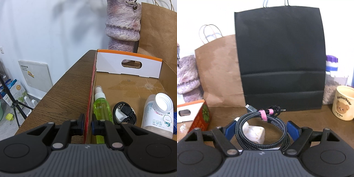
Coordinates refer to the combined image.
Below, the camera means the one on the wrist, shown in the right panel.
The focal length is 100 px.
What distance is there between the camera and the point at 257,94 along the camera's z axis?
0.305 meters

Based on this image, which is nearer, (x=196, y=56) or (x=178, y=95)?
(x=196, y=56)

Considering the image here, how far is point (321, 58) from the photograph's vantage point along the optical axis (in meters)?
0.251

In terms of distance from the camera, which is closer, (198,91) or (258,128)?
(258,128)

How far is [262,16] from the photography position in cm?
23.0

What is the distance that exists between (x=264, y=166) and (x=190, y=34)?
56.1 cm

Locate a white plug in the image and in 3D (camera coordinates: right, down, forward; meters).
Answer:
(254,133), at (-0.022, 0.094, 0.199)

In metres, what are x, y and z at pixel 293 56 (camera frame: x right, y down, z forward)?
(0.077, -0.088, 0.260)

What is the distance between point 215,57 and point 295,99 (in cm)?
31.3

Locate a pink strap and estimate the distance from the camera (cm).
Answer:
[263,115], 15.1 cm

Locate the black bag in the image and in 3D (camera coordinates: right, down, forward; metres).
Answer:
(281, 58), at (0.043, -0.081, 0.266)

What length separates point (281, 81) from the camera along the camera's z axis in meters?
0.286

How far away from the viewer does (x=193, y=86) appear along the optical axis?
342 mm

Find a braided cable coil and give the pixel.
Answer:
[262, 129]

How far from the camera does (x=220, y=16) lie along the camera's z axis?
0.312 m

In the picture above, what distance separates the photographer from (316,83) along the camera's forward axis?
278 mm

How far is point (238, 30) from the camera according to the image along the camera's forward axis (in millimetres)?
247

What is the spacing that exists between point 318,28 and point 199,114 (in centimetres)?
41.0

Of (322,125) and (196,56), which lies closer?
(322,125)

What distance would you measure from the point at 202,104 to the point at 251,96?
157 millimetres

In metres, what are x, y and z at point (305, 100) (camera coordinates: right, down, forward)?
(0.125, 0.036, 0.298)
